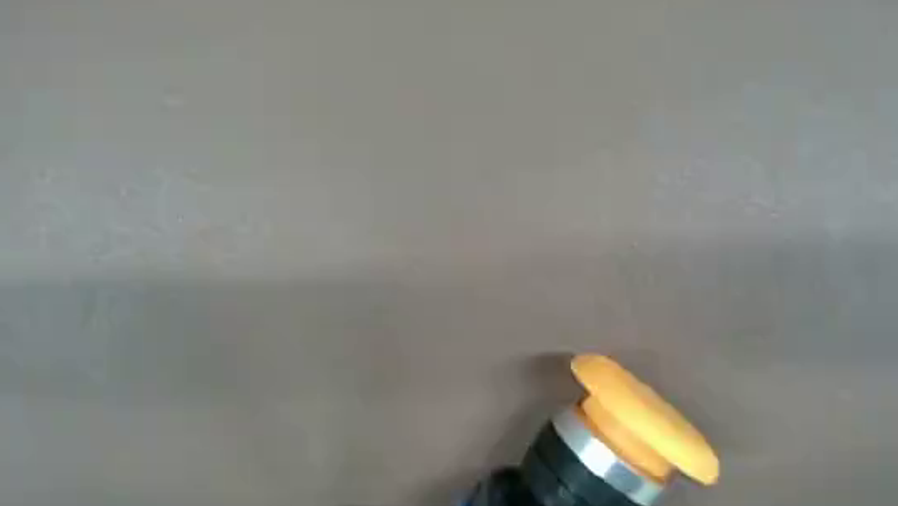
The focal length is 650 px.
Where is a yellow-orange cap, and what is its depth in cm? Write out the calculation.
Location: (625, 411)
Edges: (573, 370), (708, 483)
Span in pixels = √((708 - 573)² + (483 - 370)²) = 176 px
Actual span ≈ 3.3 cm
Distance from the camera = focal length · actual span / span in pixels = 650 · 3.3 / 176 = 12.2 cm
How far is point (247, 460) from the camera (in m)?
0.146
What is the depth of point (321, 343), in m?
0.143
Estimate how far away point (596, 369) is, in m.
0.126
